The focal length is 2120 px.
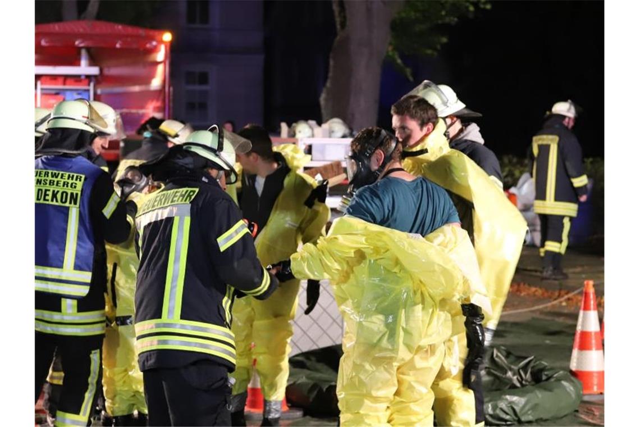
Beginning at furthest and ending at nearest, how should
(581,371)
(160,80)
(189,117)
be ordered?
1. (189,117)
2. (160,80)
3. (581,371)

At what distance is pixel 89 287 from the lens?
37.9 feet

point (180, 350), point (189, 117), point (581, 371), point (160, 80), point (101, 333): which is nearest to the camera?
point (180, 350)

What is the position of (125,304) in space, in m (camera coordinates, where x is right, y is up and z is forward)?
(-1.19, -0.56, 12.95)

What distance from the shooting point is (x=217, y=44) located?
7790cm

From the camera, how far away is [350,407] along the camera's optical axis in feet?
34.0

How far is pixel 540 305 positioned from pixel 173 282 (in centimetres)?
1449

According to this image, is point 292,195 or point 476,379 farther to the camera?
point 292,195

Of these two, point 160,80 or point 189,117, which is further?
point 189,117

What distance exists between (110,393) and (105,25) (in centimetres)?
2295

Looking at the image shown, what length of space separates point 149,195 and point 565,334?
421 inches

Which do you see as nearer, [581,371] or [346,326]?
[346,326]

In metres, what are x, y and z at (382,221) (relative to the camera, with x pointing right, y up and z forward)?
(0.30, -0.04, 10.26)

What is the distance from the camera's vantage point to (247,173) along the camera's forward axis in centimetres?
1366

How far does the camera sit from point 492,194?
37.6ft

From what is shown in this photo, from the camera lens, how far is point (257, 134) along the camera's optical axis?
44.0 feet

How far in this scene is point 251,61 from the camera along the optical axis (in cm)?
7808

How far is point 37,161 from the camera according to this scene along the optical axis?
11.7 metres

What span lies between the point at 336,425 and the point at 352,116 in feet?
92.2

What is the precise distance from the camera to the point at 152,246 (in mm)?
10117

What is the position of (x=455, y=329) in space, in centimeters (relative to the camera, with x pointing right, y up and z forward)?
(69, -59, 1076)

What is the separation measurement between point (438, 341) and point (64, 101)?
9.43 feet

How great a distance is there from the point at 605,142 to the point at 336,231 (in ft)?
6.44
